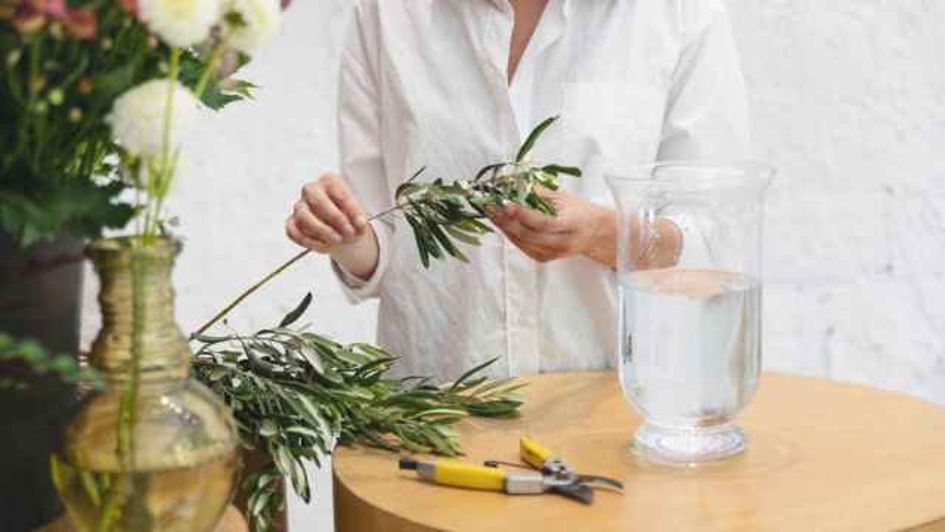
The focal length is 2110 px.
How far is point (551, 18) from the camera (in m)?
2.514
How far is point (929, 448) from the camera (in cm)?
202.1
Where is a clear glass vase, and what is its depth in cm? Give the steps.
Location: (690, 302)
Endpoints: (687, 461), (690, 163)
Size in the image = √((690 - 687)² + (461 - 163)²) = 298 px
Actual size ≈ 27.6 cm
Depth = focal length · actual size / size in the image = 2110 · 27.6 / 298 = 195.4 cm
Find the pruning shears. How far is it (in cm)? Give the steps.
Location: (516, 482)
Endpoints: (400, 467), (622, 485)
Size in the image = √((622 - 400)² + (485 - 467)²) = 223 px
Actual size ≈ 20.0 cm
Depth = focal length · actual size / size in the image = 2110 · 20.0 / 223 = 189.2 cm
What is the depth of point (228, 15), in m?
1.553
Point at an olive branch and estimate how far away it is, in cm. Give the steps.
Location: (454, 209)
Endpoints: (197, 330), (575, 167)
Size in the image = √((575 - 197)² + (330 - 167)²) = 412 px
Actual size ≈ 40.2 cm
Depth = focal length · actual size / size in the image = 2110 · 40.2 / 412 = 205.9 cm
